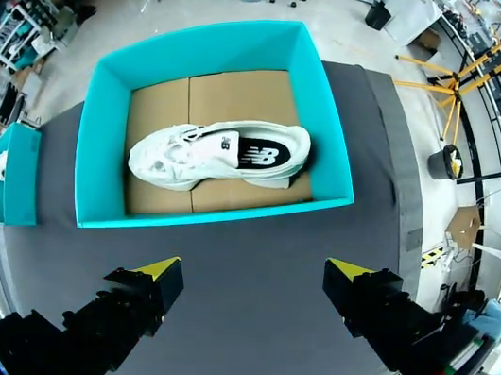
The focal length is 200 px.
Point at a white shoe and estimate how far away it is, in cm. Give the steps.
Position in the image: (222, 158)
Opposite edges: (218, 122), (220, 179)
Span in pixels = √((220 − 218)² + (179 − 122)²) = 57 px
True span ≈ 7.5 cm
Distance from the camera = focal length × true span ÷ span in pixels = 200 × 7.5 ÷ 57 = 26.3 cm
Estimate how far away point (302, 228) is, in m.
0.344
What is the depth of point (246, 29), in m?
0.245
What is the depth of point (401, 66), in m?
1.274
